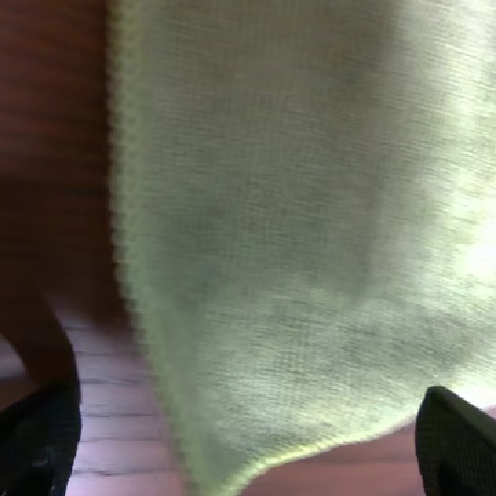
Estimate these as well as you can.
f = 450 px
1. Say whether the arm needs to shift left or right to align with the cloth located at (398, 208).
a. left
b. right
b
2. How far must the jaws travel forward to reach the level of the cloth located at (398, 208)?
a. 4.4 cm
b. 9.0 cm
a
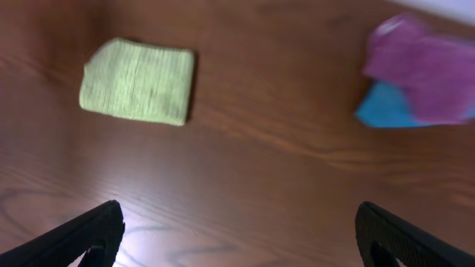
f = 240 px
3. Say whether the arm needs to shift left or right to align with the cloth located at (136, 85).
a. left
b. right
a
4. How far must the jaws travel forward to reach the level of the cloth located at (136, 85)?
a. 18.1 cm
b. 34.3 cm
b
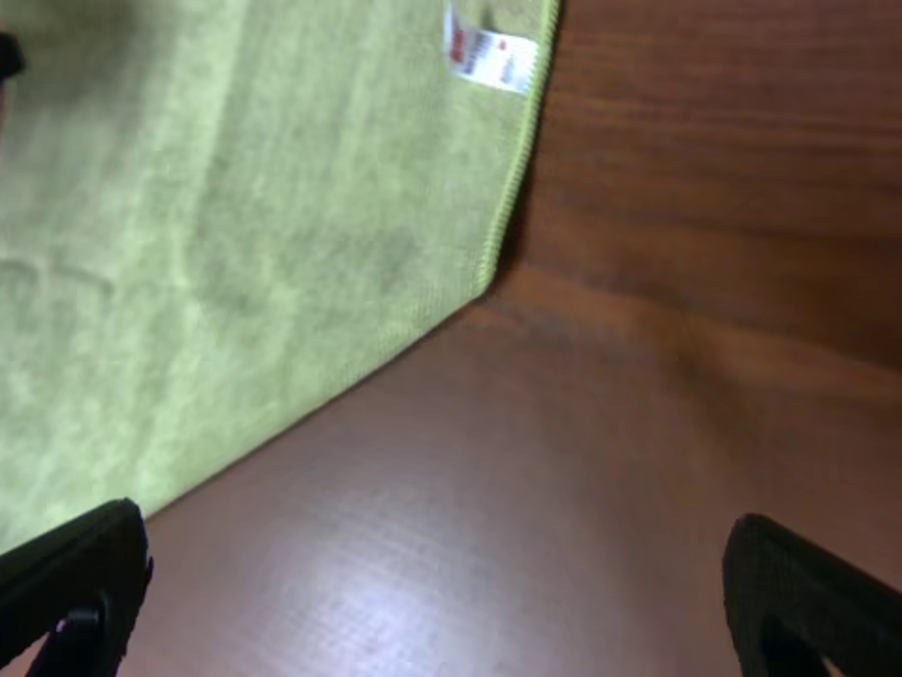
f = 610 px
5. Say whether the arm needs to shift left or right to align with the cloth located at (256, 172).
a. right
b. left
b
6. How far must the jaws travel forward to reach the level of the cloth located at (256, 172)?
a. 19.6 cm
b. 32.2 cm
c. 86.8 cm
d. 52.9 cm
a
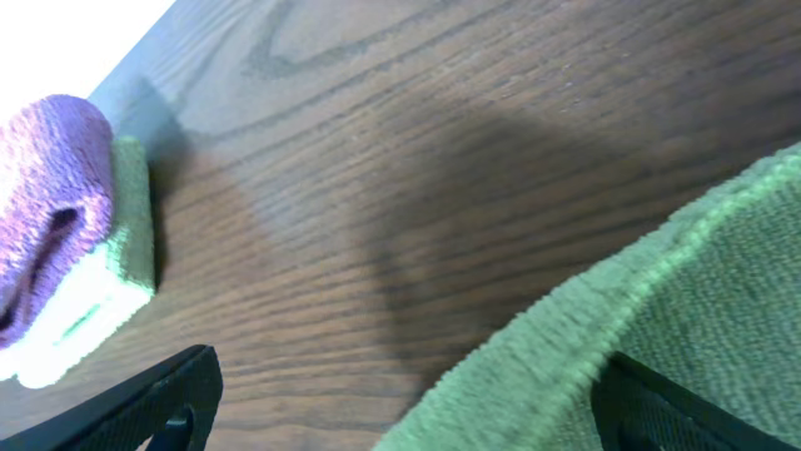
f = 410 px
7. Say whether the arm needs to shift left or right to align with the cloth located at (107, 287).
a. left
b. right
a
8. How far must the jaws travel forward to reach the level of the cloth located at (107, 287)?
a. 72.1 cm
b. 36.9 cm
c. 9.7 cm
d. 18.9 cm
c
